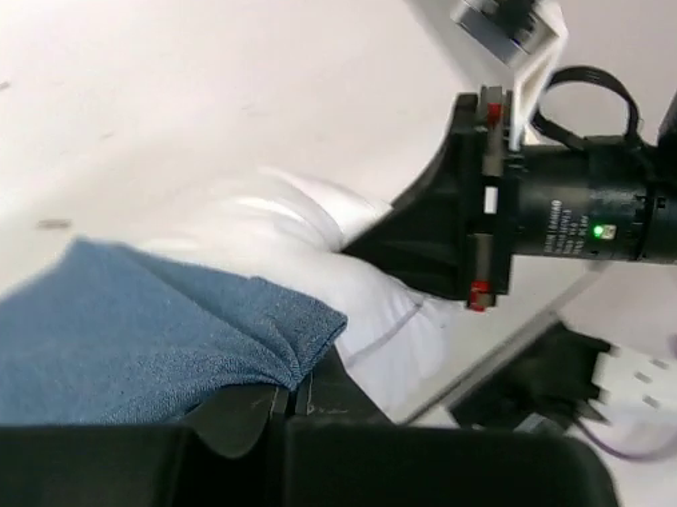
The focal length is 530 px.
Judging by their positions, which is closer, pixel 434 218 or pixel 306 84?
pixel 434 218

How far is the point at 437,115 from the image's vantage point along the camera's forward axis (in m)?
0.71

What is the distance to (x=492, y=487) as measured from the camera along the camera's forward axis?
1.22 inches

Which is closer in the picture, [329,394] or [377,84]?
[329,394]

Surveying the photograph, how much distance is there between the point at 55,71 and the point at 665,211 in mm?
609

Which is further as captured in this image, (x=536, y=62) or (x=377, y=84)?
(x=377, y=84)

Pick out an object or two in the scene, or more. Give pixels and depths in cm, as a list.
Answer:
- blue hem [282,334]: 12.8 cm
- pillow [335,240]: 28.9 cm

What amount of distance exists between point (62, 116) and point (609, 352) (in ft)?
2.03

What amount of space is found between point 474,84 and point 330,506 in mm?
774

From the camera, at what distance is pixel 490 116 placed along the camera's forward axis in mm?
246

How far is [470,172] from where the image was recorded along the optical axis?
0.25 m

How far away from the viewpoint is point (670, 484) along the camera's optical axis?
656mm

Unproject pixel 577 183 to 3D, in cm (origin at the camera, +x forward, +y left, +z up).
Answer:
(24.2, -10.8, 3.2)

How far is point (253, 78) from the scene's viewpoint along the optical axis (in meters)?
0.65

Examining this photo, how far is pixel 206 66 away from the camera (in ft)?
2.08

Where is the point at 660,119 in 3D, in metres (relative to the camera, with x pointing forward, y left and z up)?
(0.640, -0.383, 0.159)

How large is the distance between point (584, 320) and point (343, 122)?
402mm

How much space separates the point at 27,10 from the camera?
1.934ft
